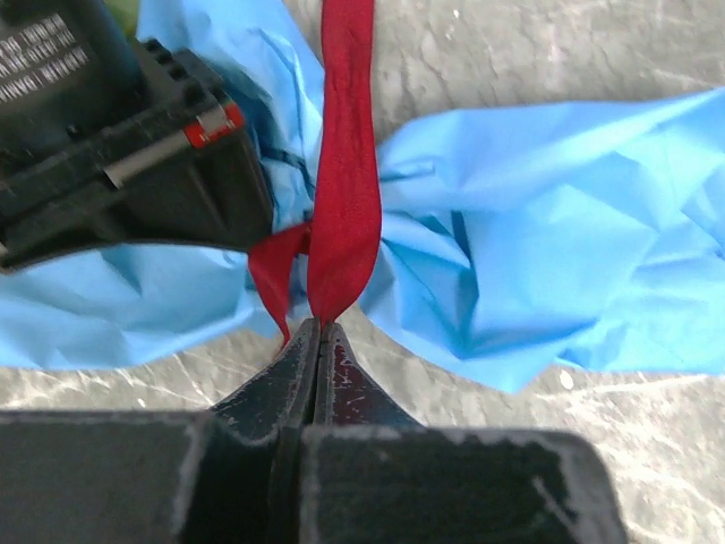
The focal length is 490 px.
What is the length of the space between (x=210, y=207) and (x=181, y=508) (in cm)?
17.5

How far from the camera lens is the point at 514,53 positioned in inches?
9.52

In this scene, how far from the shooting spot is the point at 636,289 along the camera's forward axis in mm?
212

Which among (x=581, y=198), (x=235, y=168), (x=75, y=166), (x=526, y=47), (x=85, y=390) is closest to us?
(x=75, y=166)

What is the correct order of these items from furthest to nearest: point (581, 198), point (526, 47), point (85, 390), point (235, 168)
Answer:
point (85, 390) > point (526, 47) > point (581, 198) > point (235, 168)

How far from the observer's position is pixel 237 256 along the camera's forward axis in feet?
0.808

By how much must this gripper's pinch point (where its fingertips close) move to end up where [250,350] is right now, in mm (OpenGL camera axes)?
(-50, -25, -117)

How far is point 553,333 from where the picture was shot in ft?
0.689

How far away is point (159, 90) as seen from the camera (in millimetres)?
163

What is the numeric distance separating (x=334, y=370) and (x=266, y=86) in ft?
0.460

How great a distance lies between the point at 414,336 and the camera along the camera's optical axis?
0.200 meters

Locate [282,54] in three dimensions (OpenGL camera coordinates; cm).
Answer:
(-3.2, 8.7, -19.6)

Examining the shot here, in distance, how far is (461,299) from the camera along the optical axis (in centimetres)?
22.2

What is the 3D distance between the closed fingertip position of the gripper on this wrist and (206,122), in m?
0.081

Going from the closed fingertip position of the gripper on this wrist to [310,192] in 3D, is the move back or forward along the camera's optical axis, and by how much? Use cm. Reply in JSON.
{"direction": "forward", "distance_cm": 7.4}

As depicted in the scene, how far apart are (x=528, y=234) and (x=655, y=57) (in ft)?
0.356

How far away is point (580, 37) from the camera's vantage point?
237mm

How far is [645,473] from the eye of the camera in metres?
0.240

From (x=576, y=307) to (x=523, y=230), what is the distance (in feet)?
0.129

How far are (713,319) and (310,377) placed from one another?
19.4 cm

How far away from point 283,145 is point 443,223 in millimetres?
78

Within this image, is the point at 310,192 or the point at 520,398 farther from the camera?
the point at 520,398

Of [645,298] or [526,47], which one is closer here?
[645,298]

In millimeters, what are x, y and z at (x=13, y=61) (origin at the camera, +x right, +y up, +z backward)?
(-96, 58, -130)

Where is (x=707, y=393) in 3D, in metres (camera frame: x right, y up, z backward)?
(0.163, -0.058, -0.235)

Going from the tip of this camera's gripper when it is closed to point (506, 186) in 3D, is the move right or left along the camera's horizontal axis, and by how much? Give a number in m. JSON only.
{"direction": "right", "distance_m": 0.068}

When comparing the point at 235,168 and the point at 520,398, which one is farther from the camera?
the point at 520,398
